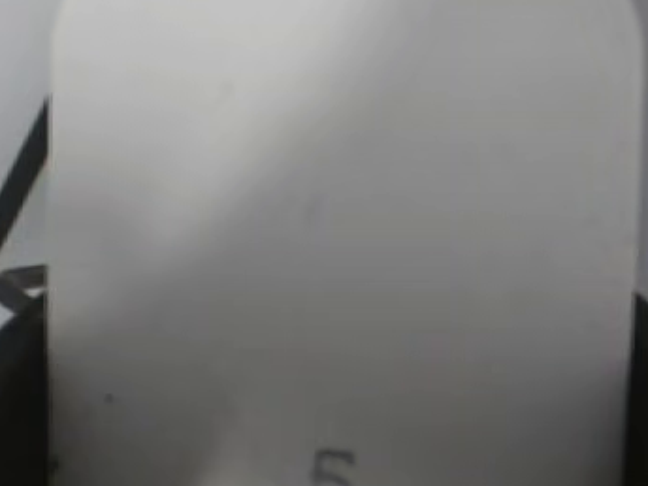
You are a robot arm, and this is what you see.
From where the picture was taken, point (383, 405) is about 9.9cm away.
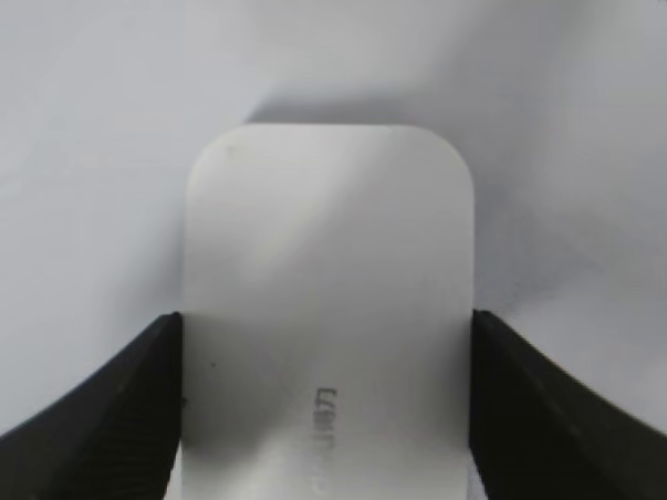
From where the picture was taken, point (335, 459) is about 11.4cm away.
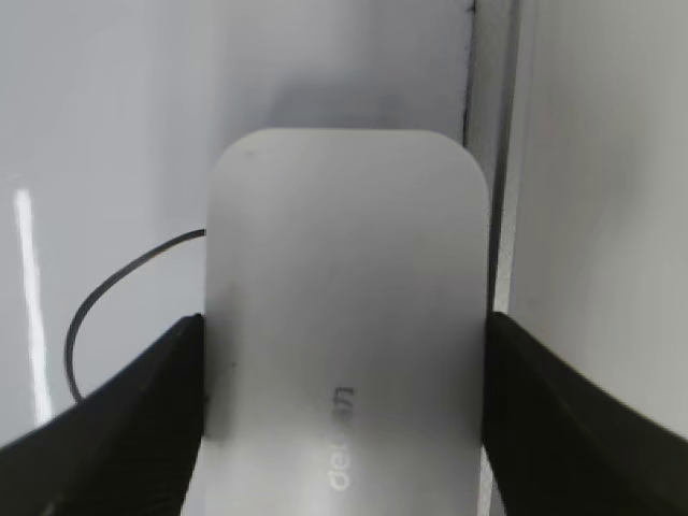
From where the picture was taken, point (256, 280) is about 11.3cm away.
